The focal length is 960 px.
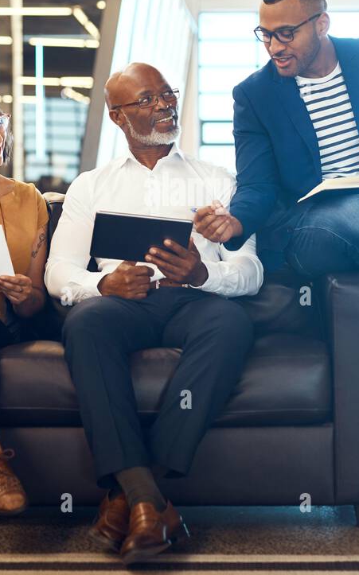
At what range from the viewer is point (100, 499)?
94.4 inches

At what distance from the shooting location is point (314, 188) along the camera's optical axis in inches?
103

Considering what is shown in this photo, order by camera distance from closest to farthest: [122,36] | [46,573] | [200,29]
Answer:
[46,573] → [122,36] → [200,29]

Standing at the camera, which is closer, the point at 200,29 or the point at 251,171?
the point at 251,171

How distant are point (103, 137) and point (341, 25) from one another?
26.7 feet

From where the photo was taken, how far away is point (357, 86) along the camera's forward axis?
2.73 metres

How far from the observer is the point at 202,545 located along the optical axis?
89.8 inches

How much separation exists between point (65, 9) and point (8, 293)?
575cm

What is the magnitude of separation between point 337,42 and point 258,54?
11.3 meters

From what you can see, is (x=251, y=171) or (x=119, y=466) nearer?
(x=119, y=466)

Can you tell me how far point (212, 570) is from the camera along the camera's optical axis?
2103 mm

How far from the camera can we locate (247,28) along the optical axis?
13733 mm

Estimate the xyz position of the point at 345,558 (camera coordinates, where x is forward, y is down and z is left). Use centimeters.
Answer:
(217, 60, -37)

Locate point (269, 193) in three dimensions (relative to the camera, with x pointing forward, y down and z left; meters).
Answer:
(2.69, -0.26, -0.25)

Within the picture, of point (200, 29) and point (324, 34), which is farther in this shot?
point (200, 29)

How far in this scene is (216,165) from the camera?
2920 mm

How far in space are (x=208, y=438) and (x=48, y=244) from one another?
807mm

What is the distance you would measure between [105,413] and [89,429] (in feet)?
0.18

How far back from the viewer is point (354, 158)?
107 inches

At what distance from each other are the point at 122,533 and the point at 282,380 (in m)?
0.53

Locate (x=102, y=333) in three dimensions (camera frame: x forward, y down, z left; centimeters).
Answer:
(227, 11, 18)

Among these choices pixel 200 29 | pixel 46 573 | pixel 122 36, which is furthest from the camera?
pixel 200 29

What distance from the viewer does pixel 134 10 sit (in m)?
7.43
